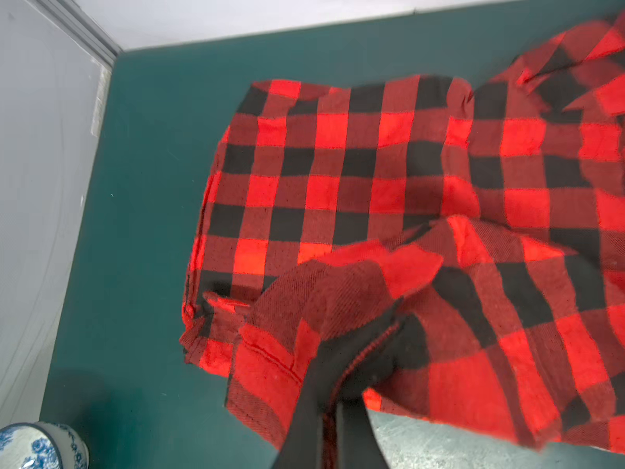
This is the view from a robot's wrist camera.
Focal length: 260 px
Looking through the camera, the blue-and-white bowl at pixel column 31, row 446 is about 0.283 m away.
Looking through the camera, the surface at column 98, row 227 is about 0.391 m away.
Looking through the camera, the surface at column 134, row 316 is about 0.349 m away.
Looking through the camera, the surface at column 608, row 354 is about 0.199 m away.
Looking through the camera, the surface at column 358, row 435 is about 0.064 m away.
